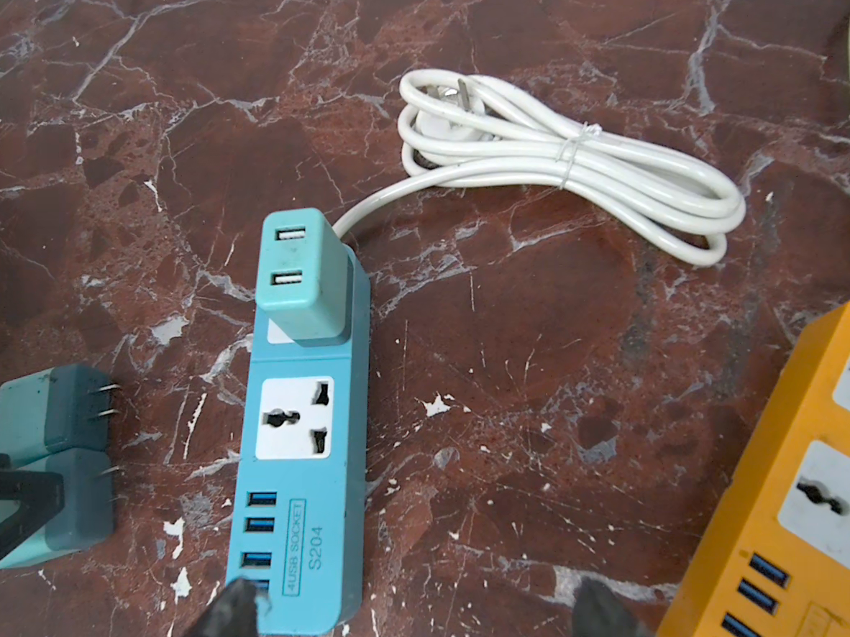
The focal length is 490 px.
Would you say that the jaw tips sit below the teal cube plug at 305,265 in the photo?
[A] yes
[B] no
[A]
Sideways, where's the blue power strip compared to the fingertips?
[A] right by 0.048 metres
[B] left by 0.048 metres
[B]
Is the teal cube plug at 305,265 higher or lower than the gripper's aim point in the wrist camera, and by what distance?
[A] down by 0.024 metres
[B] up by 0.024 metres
[B]
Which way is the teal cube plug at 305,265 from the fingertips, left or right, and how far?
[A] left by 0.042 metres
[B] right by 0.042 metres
[A]
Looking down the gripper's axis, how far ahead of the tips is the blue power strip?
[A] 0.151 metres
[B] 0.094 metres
[B]
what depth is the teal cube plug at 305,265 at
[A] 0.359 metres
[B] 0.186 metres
[B]
